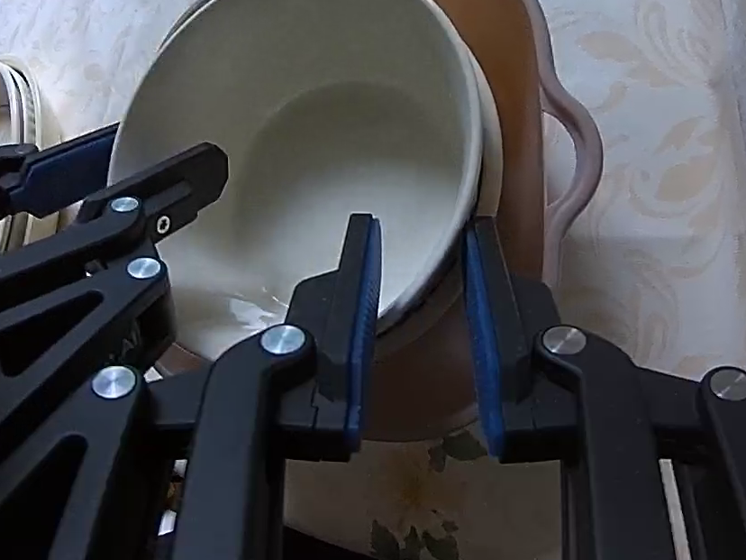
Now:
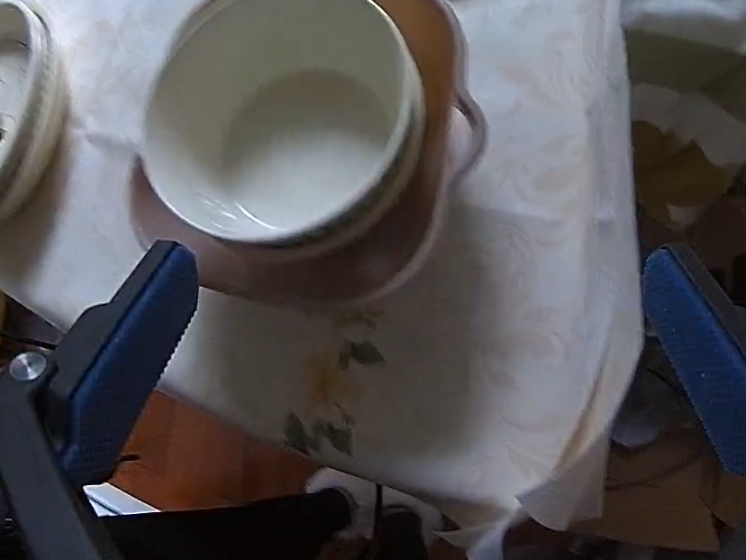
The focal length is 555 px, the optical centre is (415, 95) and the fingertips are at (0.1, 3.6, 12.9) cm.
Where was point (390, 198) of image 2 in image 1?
[476, 249]
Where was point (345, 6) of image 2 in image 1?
out of view
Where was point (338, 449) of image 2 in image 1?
out of view
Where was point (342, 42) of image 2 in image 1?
[367, 40]
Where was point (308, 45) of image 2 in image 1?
[322, 52]
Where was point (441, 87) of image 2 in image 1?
[517, 78]
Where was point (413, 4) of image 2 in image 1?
out of view
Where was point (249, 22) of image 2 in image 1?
[238, 34]
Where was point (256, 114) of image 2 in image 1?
[269, 162]
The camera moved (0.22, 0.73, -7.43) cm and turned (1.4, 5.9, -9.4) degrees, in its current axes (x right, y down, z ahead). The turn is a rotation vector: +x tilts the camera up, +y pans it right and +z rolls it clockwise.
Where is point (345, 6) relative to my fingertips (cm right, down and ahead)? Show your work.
Match in image 1: out of view, so can't triangulate
Depth ~ 21.4 cm
Right of the camera = (x - centre x) * depth / focal length = (345 - 415) * 21.4 / 555 = -2.7 cm
Down from the camera = (y - centre y) * depth / focal length = (6 - 95) * 21.4 / 555 = -3.4 cm
Offset = (right, down, depth) - fingertips = (-2.7, -3.4, 21.4) - (0.1, 3.6, 12.9) = (-2.8, -7.0, 8.5) cm
Would the fingertips close on that exact spot? no
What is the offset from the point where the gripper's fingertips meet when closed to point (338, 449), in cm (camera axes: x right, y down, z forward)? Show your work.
Match in image 1: out of view, so can't triangulate
Depth ~ 21.9 cm
Right of the camera ~ -3.6 cm
Down from the camera ~ 16.5 cm
Offset = (right, down, depth) - fingertips = (-3.6, 16.5, 21.9) - (0.1, 3.6, 12.9) = (-3.7, 12.9, 9.0) cm
Would the fingertips close on that exact spot? no
